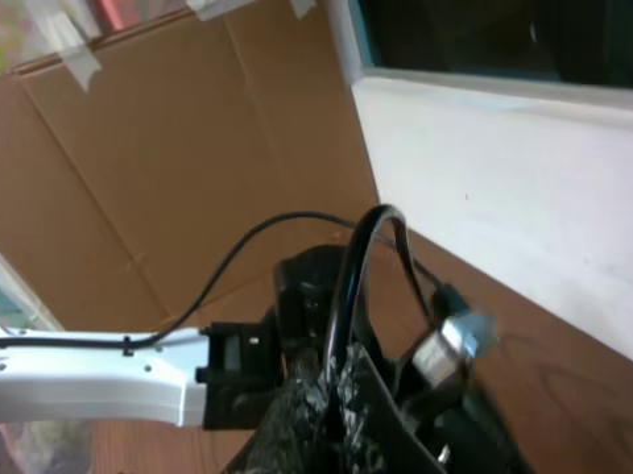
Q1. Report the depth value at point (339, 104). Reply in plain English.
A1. The distance from the camera to point (339, 104) is 100.8 cm.

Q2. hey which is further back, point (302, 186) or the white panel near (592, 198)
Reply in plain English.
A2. When point (302, 186) and the white panel near (592, 198) are compared by camera distance, the farther is point (302, 186).

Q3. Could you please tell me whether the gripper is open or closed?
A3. Can't tell from this view

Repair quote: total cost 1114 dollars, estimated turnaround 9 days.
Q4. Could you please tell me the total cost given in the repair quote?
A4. The total cost is 1114 dollars.

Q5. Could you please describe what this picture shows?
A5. A white and black robot arm with a looping black cable and some shiny black wrapping sits over a brown surface, with taped brown cardboard on the left and a white wall below a dark window-like area on the right.

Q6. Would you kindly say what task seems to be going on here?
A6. No particular task can be made out from this photo.

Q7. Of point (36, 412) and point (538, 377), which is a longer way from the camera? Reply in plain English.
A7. Comparing point (36, 412) with point (538, 377), the object at greater depth is point (538, 377).

